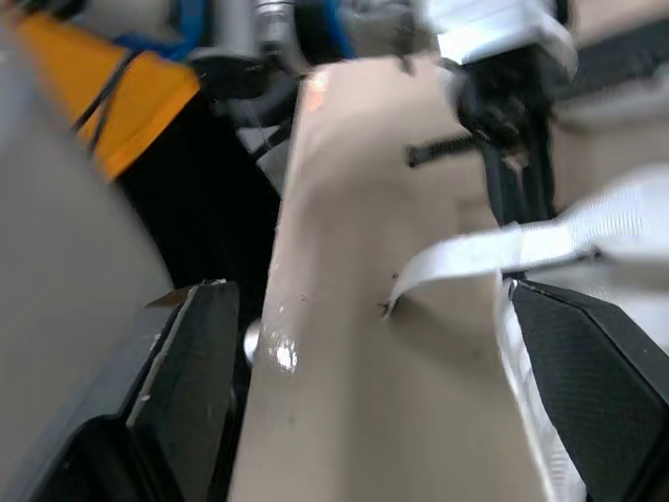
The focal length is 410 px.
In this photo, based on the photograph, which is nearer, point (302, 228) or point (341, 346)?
point (341, 346)

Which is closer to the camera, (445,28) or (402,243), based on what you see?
(445,28)

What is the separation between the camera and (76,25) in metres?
0.24

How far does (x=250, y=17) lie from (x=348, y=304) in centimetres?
20.8

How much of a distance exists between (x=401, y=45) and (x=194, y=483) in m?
0.26

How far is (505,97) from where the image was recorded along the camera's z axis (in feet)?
0.61

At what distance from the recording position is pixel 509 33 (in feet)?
0.49

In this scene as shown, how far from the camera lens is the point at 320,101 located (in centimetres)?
43.6

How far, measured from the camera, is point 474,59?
15.8cm

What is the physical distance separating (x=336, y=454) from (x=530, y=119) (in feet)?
0.59

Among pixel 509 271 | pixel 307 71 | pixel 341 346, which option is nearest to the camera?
pixel 509 271

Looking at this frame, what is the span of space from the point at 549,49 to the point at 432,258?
93mm

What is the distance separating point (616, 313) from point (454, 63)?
12.4cm

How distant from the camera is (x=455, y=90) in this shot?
19.9 cm

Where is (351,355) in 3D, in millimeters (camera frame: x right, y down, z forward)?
(8, 54, 215)

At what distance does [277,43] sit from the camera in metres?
0.28

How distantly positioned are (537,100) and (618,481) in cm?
16.5

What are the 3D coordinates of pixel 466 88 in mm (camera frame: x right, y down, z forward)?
(62, -78, 192)

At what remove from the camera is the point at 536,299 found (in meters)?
0.09

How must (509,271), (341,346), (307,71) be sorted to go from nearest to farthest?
(509,271) → (341,346) → (307,71)

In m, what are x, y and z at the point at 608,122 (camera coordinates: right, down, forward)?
(0.173, -0.083, 0.254)

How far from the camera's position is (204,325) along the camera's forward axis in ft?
0.26
